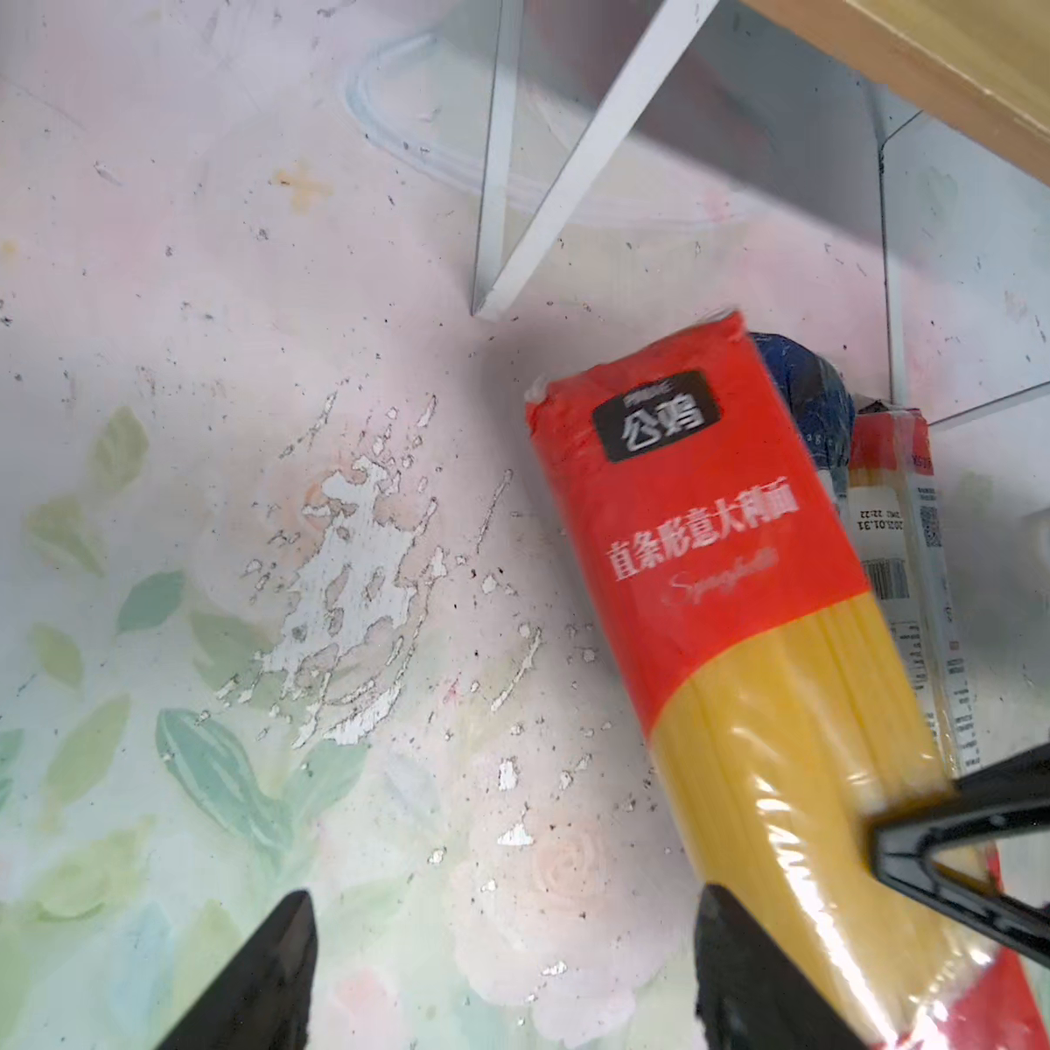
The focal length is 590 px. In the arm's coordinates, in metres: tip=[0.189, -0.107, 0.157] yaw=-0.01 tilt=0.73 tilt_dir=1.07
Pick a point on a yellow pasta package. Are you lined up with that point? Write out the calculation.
Yellow pasta package: pixel (789, 741)
Spot straight below the gripper: (358, 758)
Offset right in the picture ≈ 0.107 m
Offset up in the picture ≈ 0.013 m
Picture right, in the arm's axes = (cos(yaw), sin(yaw)) = (cos(-0.01), sin(-0.01)) = (1.000, -0.010)
Picture up, in the arm's axes = (-sin(yaw), cos(yaw)) = (0.010, 1.000)
Move = offset right × picture right + offset up × picture up = 0.107 × (1.000, -0.010) + 0.013 × (0.010, 1.000) = (0.107, 0.012) m
New position = tip + move = (0.189, -0.107) + (0.107, 0.012) = (0.296, -0.095) m
Length of the move = √(0.107² + 0.012²) = 0.108 m
Lined up (within 0.02 m)? 0.108 ≥ 0.02, so no
